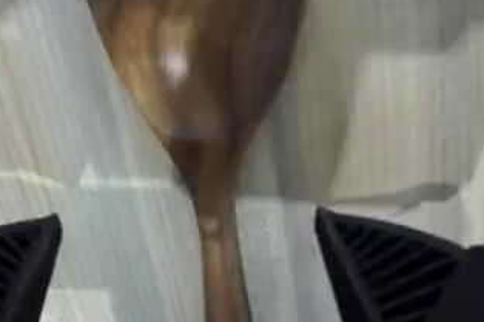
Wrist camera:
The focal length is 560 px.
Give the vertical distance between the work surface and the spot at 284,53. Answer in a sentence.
It's 1.9 cm up.
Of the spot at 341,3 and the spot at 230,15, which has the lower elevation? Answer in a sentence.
The spot at 341,3 is lower.
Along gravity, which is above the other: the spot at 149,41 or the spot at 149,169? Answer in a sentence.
The spot at 149,41 is higher.
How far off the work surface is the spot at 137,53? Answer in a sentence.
It's 2.0 cm up.
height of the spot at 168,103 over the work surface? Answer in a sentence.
Its height is 2.0 cm.
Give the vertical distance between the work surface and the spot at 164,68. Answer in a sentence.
Its height is 2.0 cm.
